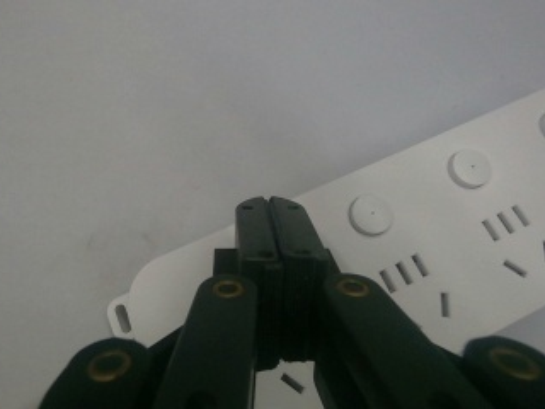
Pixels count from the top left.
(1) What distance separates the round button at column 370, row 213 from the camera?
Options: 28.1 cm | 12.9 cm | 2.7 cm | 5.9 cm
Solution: 12.9 cm
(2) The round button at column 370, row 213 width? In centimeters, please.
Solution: 1.5 cm
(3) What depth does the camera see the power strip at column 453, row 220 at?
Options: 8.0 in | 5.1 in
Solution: 5.1 in
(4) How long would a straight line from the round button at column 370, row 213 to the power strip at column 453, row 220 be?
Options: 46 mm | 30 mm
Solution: 30 mm
